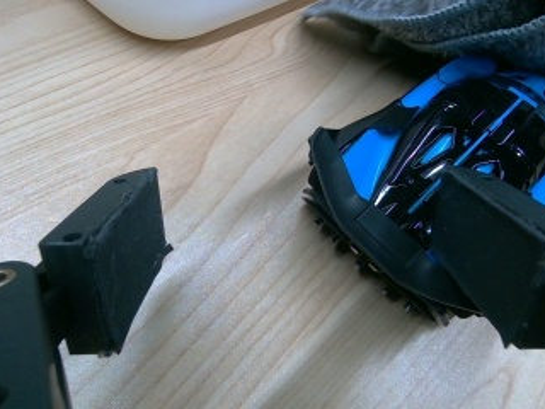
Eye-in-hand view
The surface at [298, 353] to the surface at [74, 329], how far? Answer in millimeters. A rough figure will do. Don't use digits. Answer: Sixty millimetres
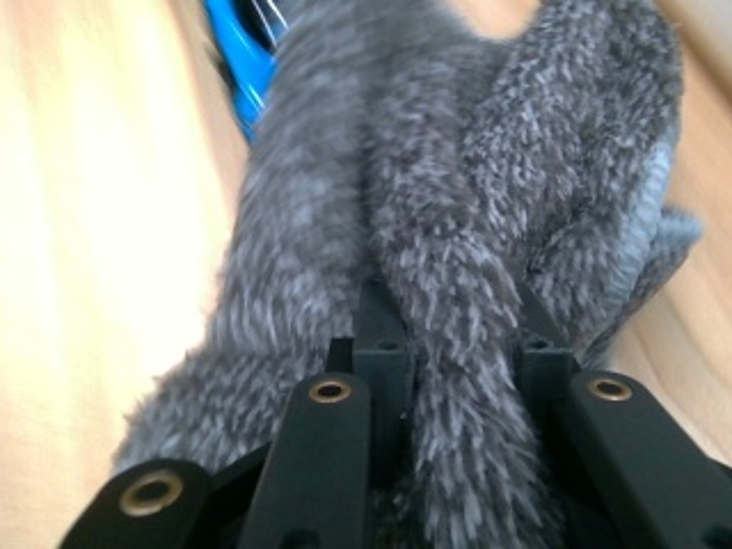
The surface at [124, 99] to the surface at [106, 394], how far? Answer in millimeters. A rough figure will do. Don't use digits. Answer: Ninety-eight millimetres
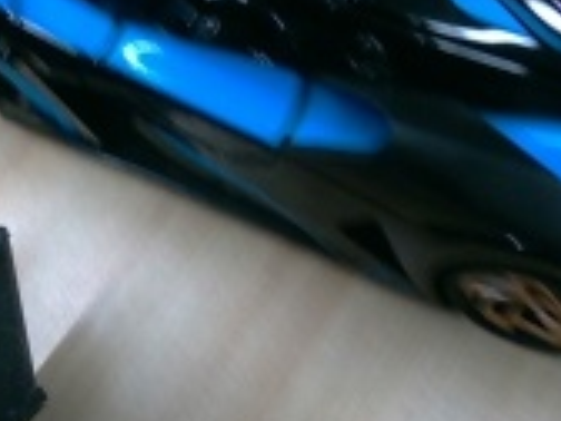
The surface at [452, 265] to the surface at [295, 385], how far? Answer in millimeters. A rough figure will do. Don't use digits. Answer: Twenty-nine millimetres
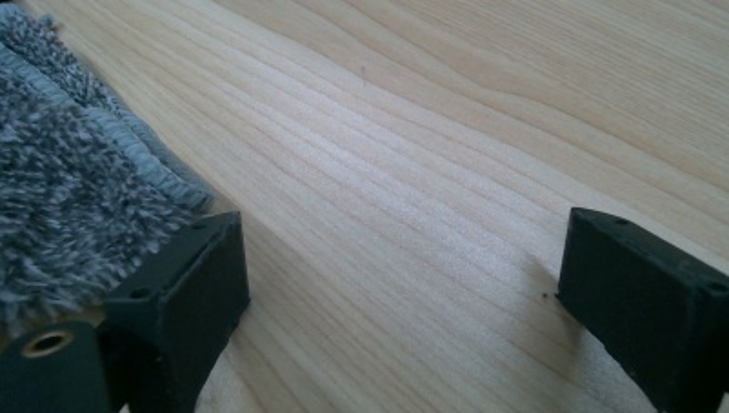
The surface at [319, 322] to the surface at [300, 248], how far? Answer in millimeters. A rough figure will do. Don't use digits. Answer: Twenty-one millimetres
